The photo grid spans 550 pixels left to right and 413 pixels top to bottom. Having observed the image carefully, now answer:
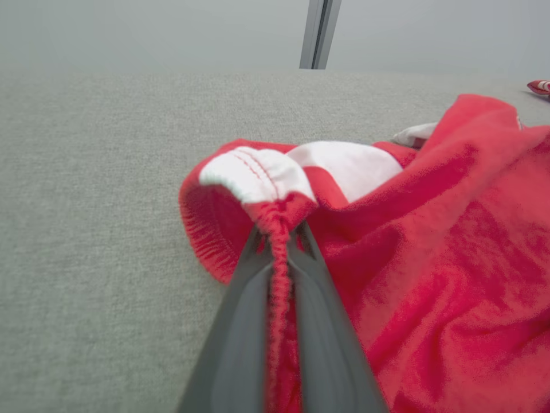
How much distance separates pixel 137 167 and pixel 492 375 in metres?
0.204

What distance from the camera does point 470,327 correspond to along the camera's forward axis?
102 mm

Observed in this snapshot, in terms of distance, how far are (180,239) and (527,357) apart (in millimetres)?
156

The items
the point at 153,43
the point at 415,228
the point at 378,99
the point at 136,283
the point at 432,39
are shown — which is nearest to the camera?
the point at 415,228

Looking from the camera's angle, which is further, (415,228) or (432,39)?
(432,39)

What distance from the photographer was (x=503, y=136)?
105mm

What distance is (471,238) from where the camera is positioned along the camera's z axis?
4.36 inches

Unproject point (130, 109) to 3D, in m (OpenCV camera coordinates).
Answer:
(-0.116, -0.078, 0.230)

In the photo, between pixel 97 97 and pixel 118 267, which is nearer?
pixel 118 267

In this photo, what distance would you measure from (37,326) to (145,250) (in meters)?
0.050

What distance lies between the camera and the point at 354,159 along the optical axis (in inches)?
4.80

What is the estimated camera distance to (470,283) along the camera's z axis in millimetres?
110

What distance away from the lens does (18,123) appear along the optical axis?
0.209 metres

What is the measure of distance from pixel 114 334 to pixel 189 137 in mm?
135

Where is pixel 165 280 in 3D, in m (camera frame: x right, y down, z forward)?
(-0.051, 0.035, 0.134)

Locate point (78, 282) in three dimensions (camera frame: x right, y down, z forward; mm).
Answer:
(-89, 34, 130)

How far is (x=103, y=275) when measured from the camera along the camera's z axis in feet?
0.437

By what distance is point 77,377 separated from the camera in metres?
0.108

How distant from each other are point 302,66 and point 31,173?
0.592 meters

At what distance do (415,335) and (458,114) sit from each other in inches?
4.15

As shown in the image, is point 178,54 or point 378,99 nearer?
point 378,99

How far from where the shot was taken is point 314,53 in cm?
62.9

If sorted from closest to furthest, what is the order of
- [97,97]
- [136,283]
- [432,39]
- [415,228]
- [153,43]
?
[415,228] → [136,283] → [97,97] → [153,43] → [432,39]
